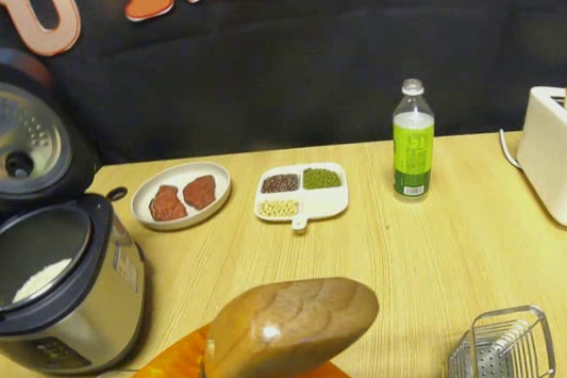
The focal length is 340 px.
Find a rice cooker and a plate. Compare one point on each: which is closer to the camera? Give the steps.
Rice cooker: pixel (49, 300), depth ≈ 26.2 cm
Plate: pixel (186, 173), depth ≈ 72.0 cm
Compare the depths: 26.2 < 72.0
Answer: rice cooker
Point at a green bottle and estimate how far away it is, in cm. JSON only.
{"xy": [414, 119], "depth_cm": 42.2}
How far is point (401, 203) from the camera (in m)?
0.494
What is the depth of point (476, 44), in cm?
51.4
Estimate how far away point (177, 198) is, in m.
0.647
